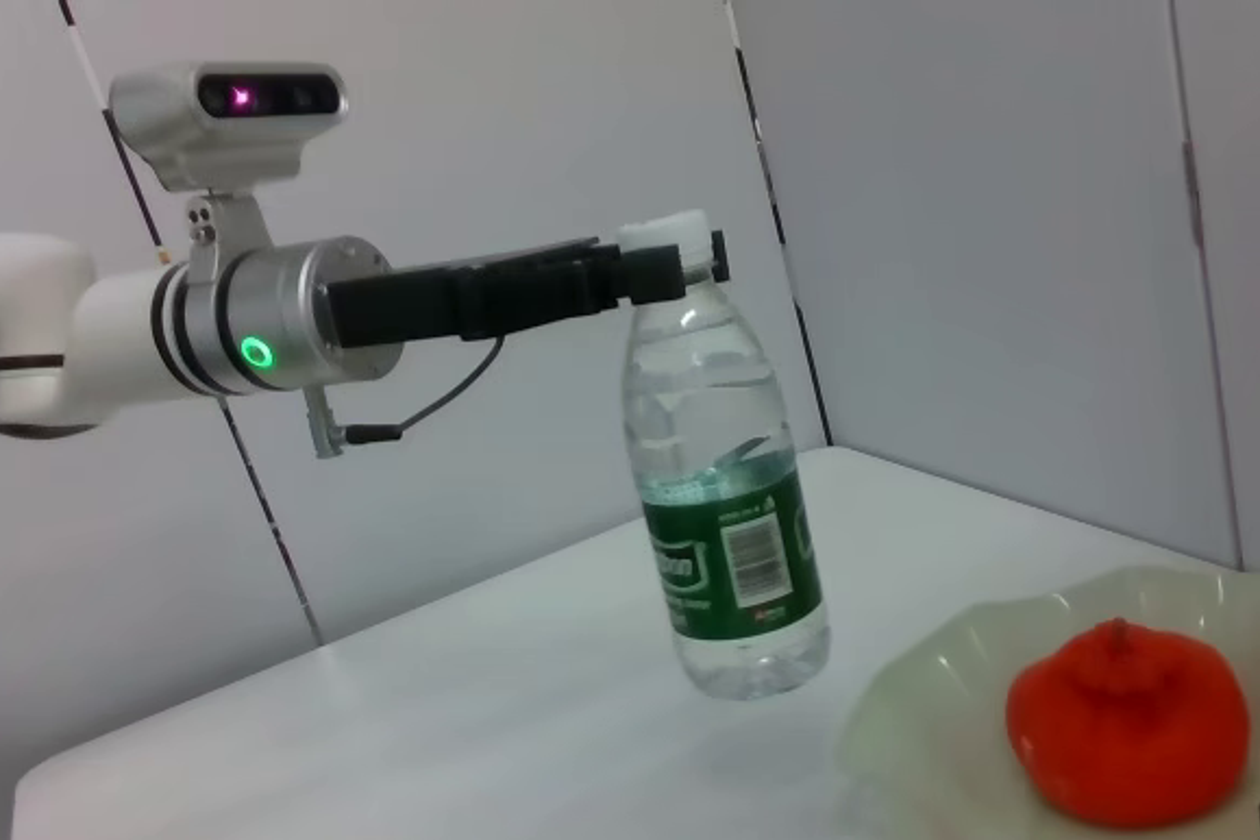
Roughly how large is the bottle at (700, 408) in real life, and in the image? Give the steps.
Actual size ≈ 18.2 cm
Edge pixels: (655, 219), (770, 693)
Apparent size = sqrt((770 - 655)^2 + (693 - 219)^2) = 488 px
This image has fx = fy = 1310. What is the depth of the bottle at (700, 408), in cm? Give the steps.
Depth = focal length * actual size / apparent size = 1310 * 18.2 / 488 = 48.9 cm
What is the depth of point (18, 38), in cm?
74.0
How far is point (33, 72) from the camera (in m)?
0.75
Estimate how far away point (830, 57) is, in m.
0.81
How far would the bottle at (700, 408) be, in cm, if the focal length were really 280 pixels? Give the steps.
Depth = focal length * actual size / apparent size = 280 * 18.2 / 488 = 10.4 cm
